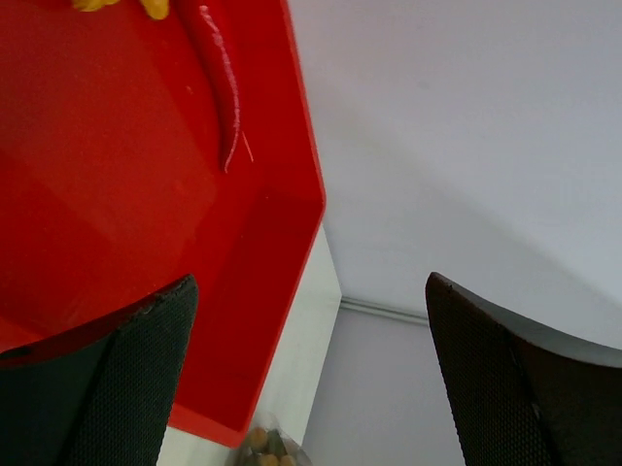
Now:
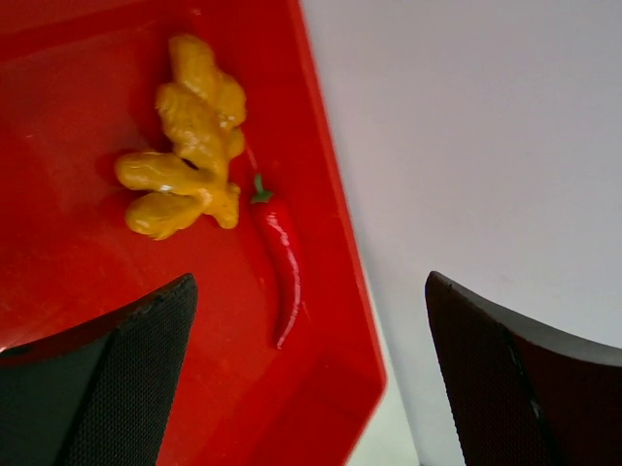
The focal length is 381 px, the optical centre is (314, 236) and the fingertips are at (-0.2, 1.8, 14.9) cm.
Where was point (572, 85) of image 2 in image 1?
out of view
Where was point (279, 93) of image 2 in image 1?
out of view
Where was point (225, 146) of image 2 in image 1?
out of view
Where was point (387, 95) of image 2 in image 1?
out of view
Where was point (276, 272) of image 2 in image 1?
[211, 82]
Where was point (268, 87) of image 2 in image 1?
out of view
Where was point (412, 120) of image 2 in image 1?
out of view
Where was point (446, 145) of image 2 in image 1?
out of view
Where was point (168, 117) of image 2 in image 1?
out of view
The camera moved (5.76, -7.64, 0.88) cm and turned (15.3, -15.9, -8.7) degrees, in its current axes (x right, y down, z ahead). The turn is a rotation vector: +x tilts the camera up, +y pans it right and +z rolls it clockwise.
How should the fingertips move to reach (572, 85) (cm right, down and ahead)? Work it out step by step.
In image 1: out of view, so can't triangulate
Depth by eye ≈ 27.3 cm
Right of the camera ≈ 18.8 cm
Down from the camera ≈ -10.9 cm
Offset = (right, down, depth) - fingertips = (18.8, -10.9, 27.3) - (-0.2, 1.8, 14.9) = (19.0, -12.7, 12.4) cm
Between the fingers? no
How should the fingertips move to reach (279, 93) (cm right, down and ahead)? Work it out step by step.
In image 1: out of view, so can't triangulate
Depth by eye ≈ 26.6 cm
Right of the camera = (x - centre x) * depth / focal length = (279 - 314) * 26.6 / 381 = -2.4 cm
Down from the camera = (y - centre y) * depth / focal length = (93 - 236) * 26.6 / 381 = -10.0 cm
Offset = (right, down, depth) - fingertips = (-2.4, -10.0, 26.6) - (-0.2, 1.8, 14.9) = (-2.2, -11.8, 11.7) cm
Between the fingers? no
